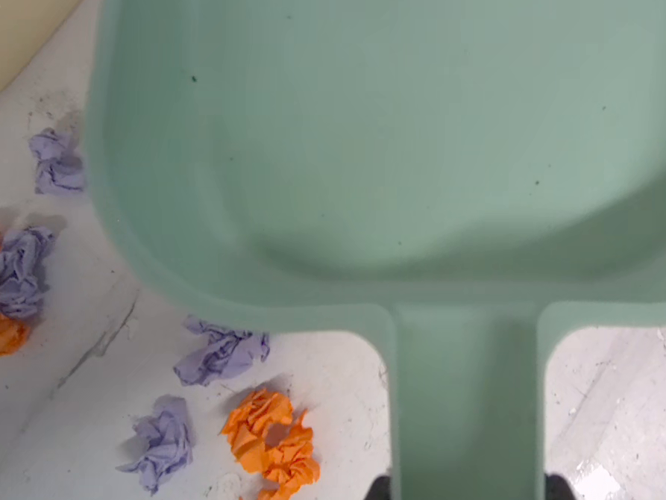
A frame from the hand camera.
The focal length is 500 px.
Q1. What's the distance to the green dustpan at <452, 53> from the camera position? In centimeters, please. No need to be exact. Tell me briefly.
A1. It's about 12 cm away.

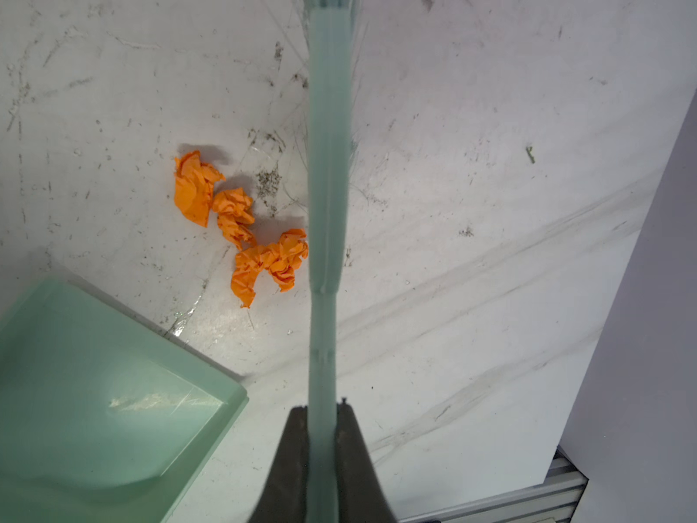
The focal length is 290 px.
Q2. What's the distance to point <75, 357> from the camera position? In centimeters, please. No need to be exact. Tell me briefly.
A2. It's about 16 cm away.

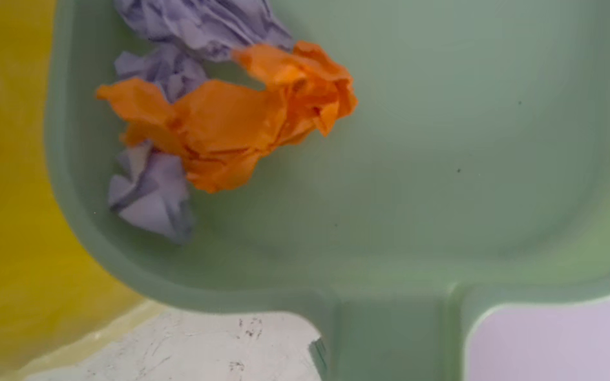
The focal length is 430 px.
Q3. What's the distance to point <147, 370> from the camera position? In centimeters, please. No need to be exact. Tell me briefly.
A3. It's about 42 cm away.

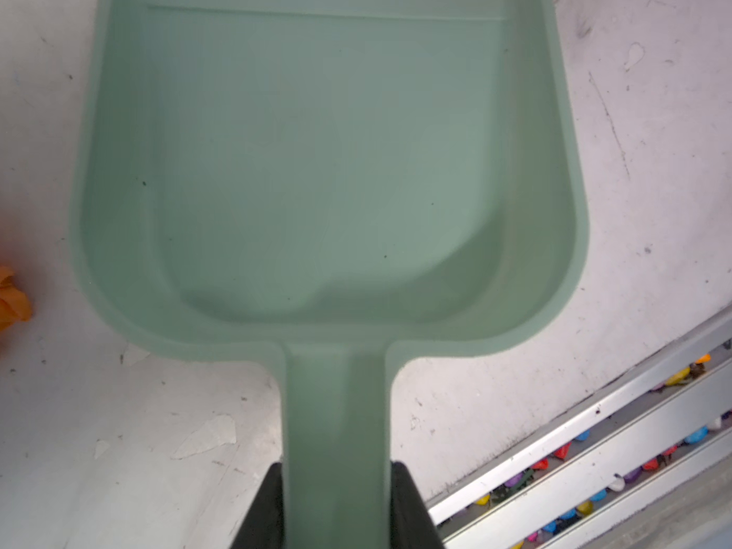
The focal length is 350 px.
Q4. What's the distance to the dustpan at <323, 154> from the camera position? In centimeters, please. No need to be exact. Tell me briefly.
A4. It's about 13 cm away.

